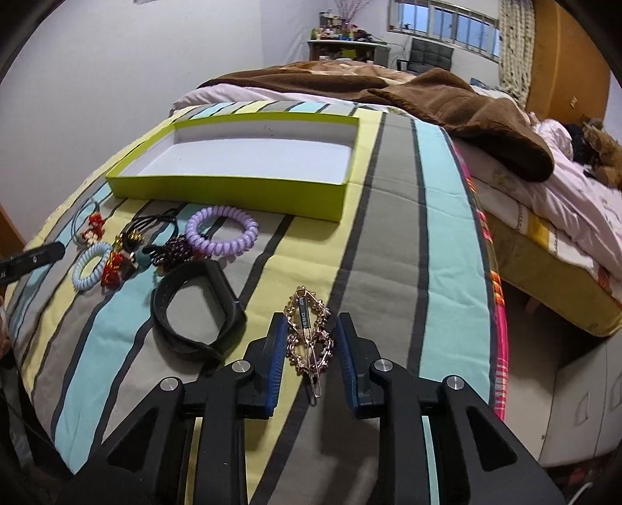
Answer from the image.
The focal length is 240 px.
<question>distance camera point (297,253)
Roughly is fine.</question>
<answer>The camera is separated from point (297,253) by 159 mm.</answer>
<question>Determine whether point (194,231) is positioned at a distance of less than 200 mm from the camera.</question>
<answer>yes</answer>
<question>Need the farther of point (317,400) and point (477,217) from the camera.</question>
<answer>Of point (317,400) and point (477,217), the more remote from the camera is point (477,217).</answer>
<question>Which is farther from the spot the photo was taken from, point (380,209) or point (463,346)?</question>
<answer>Comparing point (380,209) with point (463,346), the object at greater depth is point (380,209).</answer>
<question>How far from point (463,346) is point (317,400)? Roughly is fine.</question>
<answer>From point (317,400) to point (463,346) it is 86 mm.</answer>
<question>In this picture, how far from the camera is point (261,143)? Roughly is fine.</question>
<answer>The scene depth at point (261,143) is 260 mm.</answer>
